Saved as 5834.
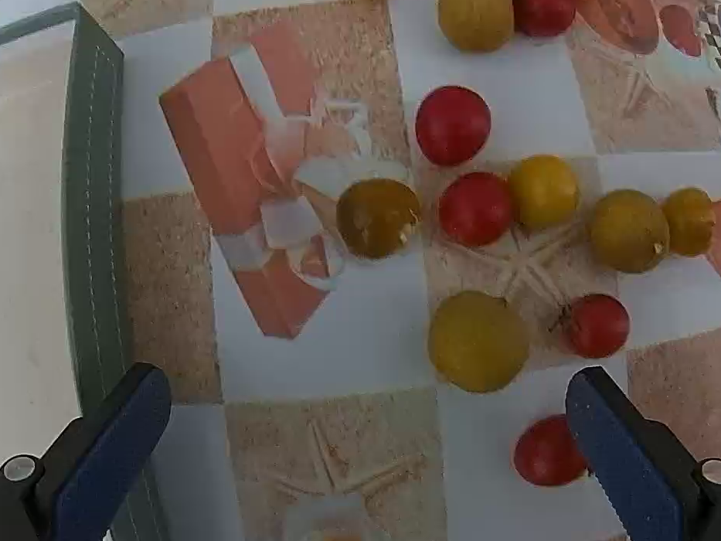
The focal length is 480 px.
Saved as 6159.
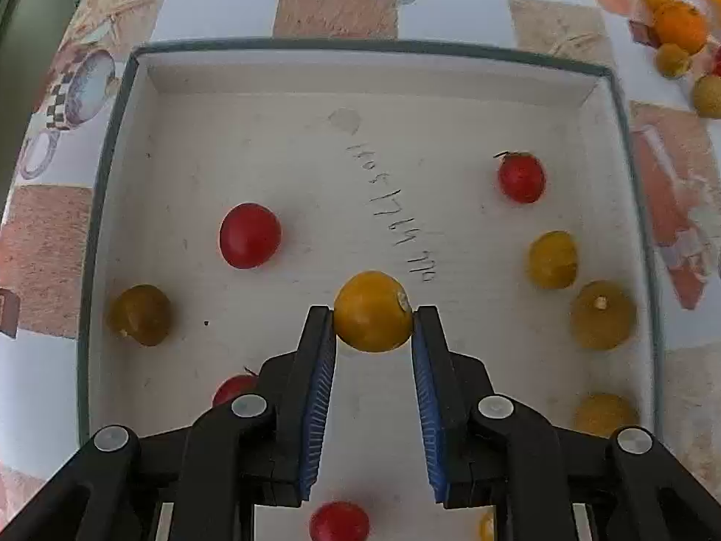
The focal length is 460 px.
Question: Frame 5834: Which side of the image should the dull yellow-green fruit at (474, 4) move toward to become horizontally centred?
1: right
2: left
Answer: 2: left

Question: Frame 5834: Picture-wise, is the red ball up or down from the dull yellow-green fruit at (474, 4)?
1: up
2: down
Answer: 2: down

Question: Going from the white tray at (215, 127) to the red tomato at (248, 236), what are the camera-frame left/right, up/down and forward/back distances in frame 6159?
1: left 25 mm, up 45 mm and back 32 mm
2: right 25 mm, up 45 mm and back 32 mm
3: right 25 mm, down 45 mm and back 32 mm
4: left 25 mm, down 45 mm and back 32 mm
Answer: 3: right 25 mm, down 45 mm and back 32 mm

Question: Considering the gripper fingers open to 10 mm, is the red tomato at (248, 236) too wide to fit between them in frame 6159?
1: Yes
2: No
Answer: 1: Yes

